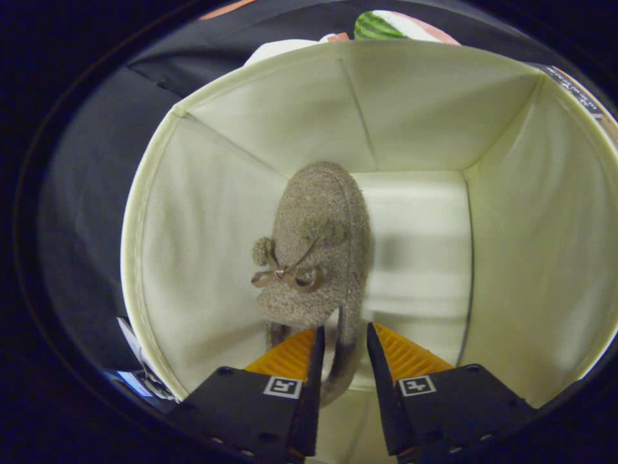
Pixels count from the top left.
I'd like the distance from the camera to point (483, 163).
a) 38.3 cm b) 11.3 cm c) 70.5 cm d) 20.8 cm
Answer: b) 11.3 cm
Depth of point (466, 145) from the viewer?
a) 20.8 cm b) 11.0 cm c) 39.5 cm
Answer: b) 11.0 cm
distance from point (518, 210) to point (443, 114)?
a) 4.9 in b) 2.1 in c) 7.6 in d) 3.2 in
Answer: d) 3.2 in
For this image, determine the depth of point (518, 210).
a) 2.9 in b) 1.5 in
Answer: a) 2.9 in
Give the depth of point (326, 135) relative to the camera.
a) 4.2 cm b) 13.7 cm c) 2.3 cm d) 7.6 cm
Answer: b) 13.7 cm
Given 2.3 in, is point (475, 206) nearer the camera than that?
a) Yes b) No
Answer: b) No
